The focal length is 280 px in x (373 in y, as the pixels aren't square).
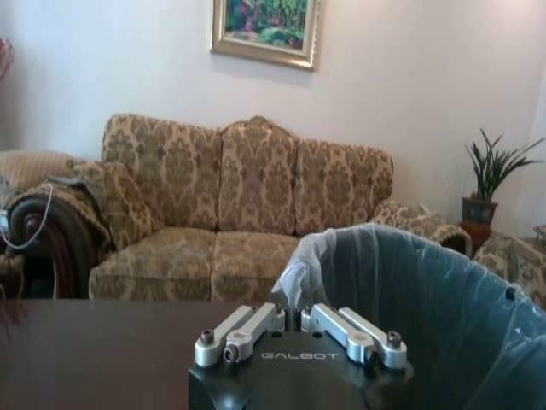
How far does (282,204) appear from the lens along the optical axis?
1989 mm

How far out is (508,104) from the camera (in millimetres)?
2598

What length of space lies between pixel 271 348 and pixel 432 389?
0.19 meters

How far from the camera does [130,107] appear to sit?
2.07 m

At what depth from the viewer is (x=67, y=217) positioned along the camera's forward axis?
4.094ft

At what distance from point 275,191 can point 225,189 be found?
34.7 centimetres

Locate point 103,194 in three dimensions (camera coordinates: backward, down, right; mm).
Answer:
(-1395, -48, -867)

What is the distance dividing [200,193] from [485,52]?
2.67 metres

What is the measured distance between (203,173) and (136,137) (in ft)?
1.51

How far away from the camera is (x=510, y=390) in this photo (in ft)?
0.71

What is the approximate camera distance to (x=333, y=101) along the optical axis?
2.33 metres

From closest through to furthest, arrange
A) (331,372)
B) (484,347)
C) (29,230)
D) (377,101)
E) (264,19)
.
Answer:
1. (331,372)
2. (484,347)
3. (29,230)
4. (264,19)
5. (377,101)

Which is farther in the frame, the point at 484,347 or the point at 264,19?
the point at 264,19

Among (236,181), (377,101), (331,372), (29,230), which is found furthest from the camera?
(377,101)

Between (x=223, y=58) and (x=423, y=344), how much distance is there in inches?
85.77

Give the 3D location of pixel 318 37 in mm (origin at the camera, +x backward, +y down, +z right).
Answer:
(-2239, -1027, 346)

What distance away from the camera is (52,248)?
123.3 centimetres

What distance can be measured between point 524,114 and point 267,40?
8.233 feet

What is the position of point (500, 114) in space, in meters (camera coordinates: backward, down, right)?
(-2.599, -0.649, 2.121)

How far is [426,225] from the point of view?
1.64 meters

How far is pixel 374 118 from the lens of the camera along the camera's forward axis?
2401mm

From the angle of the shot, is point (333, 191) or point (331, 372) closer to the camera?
point (331, 372)

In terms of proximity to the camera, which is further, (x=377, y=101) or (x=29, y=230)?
(x=377, y=101)
